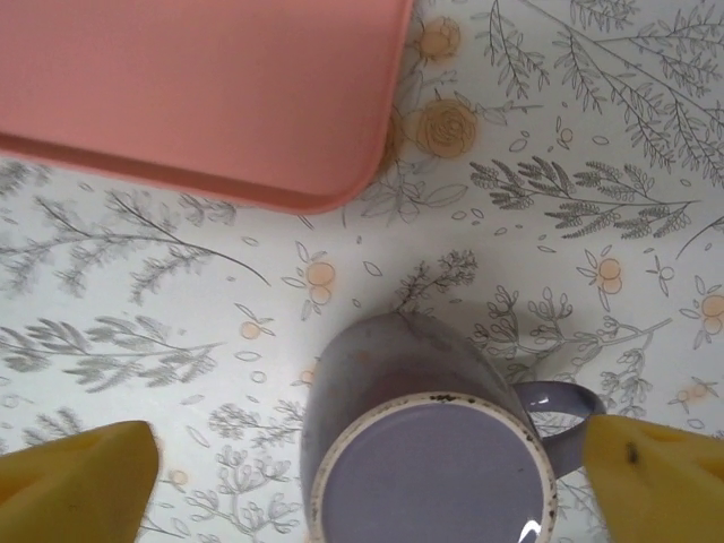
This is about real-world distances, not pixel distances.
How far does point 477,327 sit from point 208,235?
0.133 m

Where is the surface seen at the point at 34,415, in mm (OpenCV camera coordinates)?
(-156, 68, 206)

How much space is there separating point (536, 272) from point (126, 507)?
186 mm

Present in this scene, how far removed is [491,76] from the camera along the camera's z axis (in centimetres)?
20.0

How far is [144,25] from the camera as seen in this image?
0.188 meters

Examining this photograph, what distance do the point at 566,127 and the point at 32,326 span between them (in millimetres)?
264

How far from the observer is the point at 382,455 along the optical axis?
0.415 feet

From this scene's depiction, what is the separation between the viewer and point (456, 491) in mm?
128

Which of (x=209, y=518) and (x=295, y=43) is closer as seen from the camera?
(x=295, y=43)

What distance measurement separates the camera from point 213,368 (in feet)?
0.682

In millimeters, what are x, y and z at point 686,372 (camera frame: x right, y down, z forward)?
(161, 51, 219)

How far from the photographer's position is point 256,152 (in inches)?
7.72

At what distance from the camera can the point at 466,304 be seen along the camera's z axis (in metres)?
0.211

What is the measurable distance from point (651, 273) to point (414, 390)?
15.4 cm

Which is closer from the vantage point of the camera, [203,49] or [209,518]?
[203,49]

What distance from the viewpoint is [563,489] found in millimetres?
223

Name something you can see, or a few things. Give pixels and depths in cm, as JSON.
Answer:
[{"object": "table", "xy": [588, 136], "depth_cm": 20.5}]
